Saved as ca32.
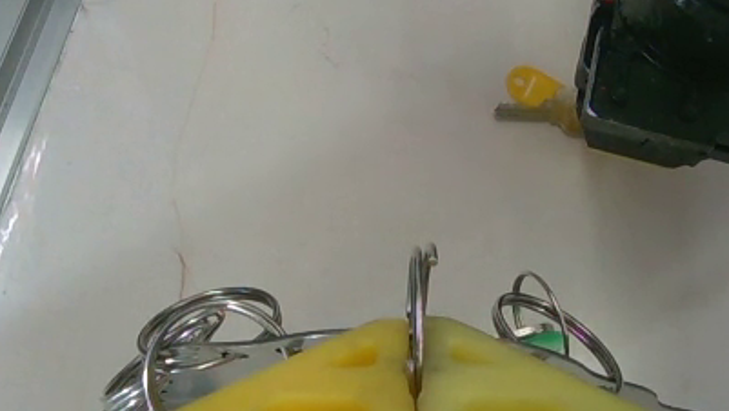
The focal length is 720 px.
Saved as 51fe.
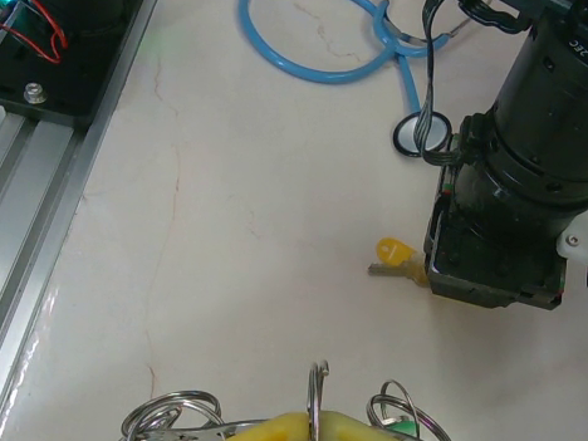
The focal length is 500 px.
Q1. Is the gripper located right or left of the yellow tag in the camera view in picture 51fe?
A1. Left.

